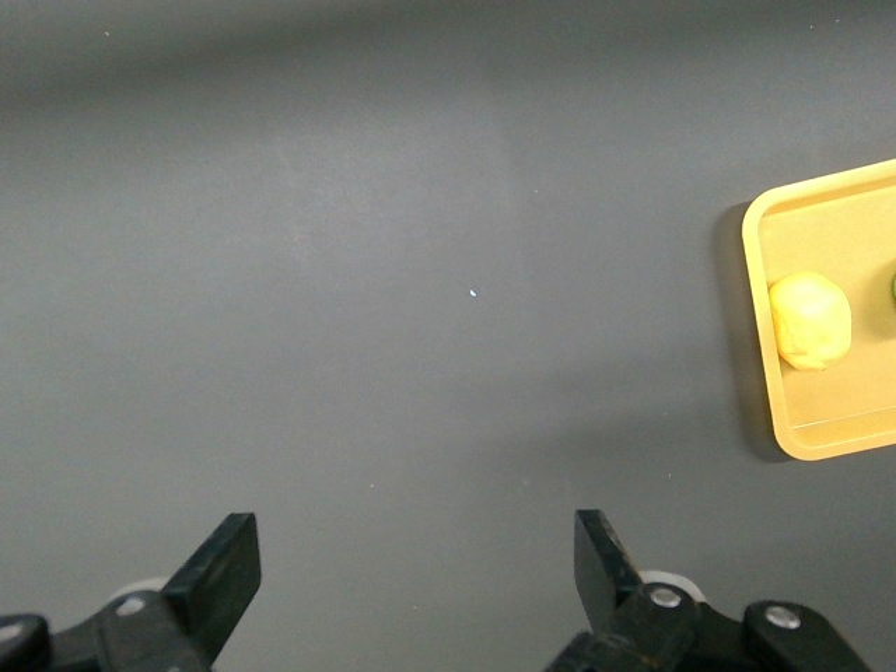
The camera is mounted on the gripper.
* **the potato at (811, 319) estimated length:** 0.089 metres
